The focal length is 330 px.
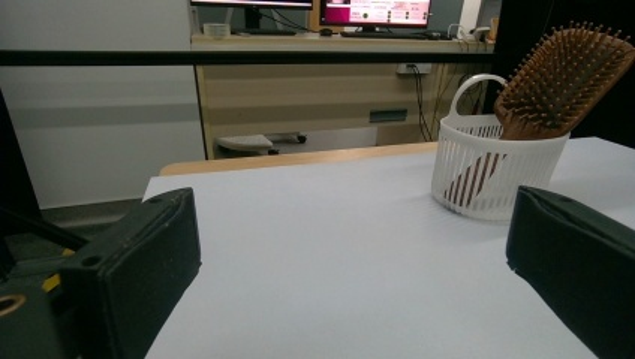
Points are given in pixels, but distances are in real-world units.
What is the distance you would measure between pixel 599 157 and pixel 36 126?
1.63 m

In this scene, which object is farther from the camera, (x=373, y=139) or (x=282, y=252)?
(x=373, y=139)

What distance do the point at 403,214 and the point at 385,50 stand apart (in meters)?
1.24

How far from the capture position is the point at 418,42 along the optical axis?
1.48 metres

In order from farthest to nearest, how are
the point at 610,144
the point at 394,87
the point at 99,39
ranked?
the point at 394,87 → the point at 99,39 → the point at 610,144

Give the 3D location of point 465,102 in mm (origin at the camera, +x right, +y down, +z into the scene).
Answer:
(768, -404, 1692)

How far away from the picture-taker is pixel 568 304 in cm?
7.4

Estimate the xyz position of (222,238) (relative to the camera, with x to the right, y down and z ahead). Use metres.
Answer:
(-0.091, 0.056, 0.311)

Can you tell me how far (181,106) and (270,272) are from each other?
122.0 cm

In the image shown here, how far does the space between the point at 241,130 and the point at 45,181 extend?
787 mm

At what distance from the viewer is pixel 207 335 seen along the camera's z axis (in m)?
0.22

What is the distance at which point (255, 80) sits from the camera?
54.64 inches

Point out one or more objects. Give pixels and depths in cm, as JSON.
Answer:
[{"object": "basket", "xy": [494, 169], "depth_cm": 32.2}]

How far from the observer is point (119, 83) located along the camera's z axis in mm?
1206

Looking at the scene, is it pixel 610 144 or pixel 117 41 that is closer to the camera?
pixel 610 144

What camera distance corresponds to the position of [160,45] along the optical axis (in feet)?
3.89

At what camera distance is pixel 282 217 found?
346 mm

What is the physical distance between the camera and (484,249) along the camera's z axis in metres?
0.31
